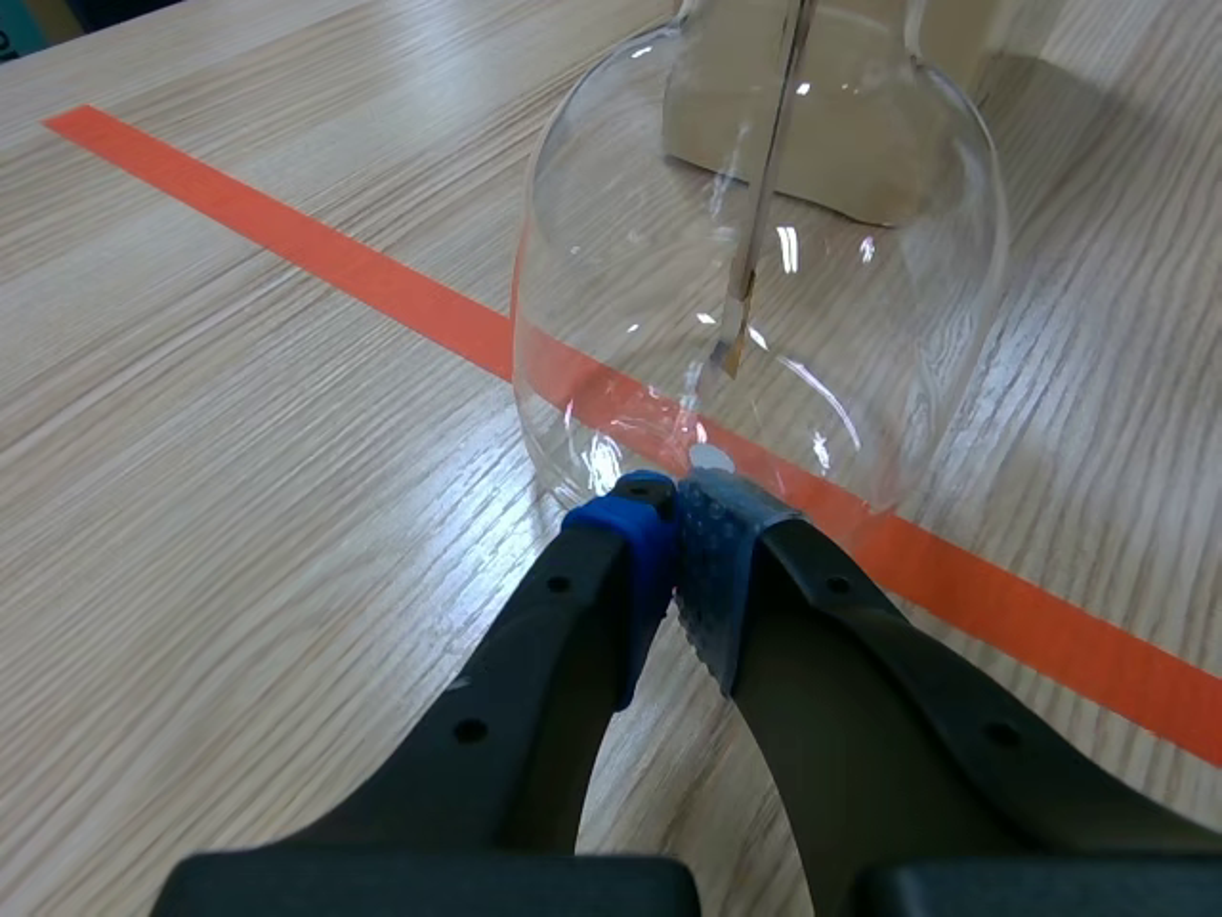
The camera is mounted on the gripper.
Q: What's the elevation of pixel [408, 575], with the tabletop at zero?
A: about 0.00 m
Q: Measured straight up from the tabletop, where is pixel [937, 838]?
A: about 0.06 m
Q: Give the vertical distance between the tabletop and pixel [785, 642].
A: about 0.04 m
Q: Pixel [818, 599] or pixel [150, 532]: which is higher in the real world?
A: pixel [818, 599]
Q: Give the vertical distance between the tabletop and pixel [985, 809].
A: about 0.07 m
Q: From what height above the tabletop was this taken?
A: about 0.14 m
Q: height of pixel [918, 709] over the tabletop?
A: about 0.06 m
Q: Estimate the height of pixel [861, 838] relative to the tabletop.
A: about 0.04 m
